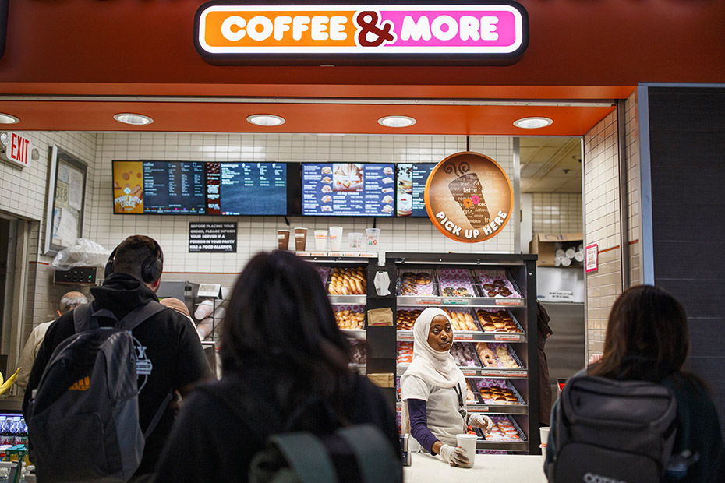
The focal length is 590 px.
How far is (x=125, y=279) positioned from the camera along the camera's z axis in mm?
2289

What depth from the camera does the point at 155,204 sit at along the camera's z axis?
7.17m

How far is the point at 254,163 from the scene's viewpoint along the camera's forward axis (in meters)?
7.06

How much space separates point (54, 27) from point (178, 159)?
13.2 feet

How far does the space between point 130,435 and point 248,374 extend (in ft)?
3.45

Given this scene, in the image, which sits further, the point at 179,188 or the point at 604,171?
the point at 179,188

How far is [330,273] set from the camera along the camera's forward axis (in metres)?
5.39

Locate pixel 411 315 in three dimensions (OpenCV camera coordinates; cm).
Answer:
(43, 66, 527)

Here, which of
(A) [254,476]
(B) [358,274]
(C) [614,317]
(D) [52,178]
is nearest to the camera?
(A) [254,476]

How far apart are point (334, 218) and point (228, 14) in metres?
4.15

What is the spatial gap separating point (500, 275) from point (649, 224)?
2.30 meters

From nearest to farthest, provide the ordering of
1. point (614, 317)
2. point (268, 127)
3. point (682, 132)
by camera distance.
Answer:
1. point (614, 317)
2. point (682, 132)
3. point (268, 127)

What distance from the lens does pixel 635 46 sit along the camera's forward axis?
10.9 feet

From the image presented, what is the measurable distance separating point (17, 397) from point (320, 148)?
173 inches

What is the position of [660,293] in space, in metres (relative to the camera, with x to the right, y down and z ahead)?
(0.95, 0.17, 1.89)

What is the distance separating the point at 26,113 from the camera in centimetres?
383

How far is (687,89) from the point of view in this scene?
3.26 m

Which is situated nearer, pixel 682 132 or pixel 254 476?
pixel 254 476

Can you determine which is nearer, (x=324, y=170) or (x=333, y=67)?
(x=333, y=67)

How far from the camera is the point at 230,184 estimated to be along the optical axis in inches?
279

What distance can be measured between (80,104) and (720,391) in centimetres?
398

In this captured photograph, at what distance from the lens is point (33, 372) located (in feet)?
7.29

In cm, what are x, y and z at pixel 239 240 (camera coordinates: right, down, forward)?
(-152, -1, 732)
